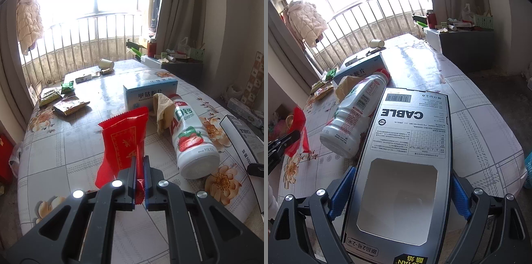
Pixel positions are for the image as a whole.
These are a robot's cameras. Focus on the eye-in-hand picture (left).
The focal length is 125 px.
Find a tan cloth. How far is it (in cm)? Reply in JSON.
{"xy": [163, 111], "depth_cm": 20.4}
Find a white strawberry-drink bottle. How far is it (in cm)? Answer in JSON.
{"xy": [191, 142], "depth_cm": 16.3}
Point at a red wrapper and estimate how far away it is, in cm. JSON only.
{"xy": [125, 136], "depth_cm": 12.8}
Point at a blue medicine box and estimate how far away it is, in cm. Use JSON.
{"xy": [150, 91], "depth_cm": 26.6}
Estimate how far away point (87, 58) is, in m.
1.70
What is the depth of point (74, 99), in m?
0.34
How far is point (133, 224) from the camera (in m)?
0.13
